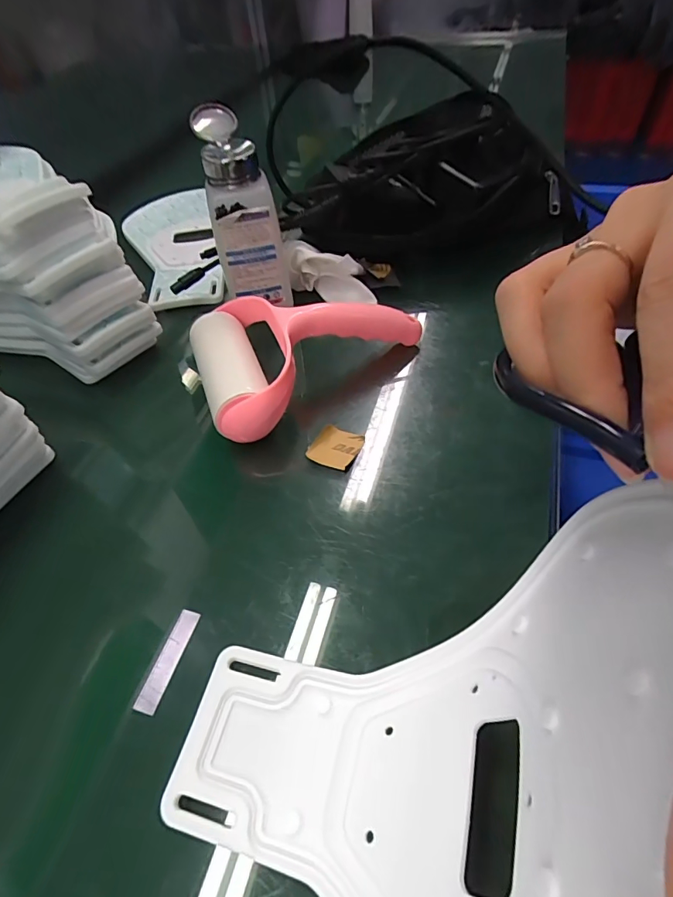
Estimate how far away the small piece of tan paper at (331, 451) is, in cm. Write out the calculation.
Endpoints: (312, 442), (357, 456)
True size ~ 3.2 cm
Size in the image = sqrt((357 - 312)**2 + (456 - 442)**2) = 47 px
Focal length ~ 460 px
Depth = focal length * true size / size in the image = 460 * 3.2 / 47 = 31.3 cm
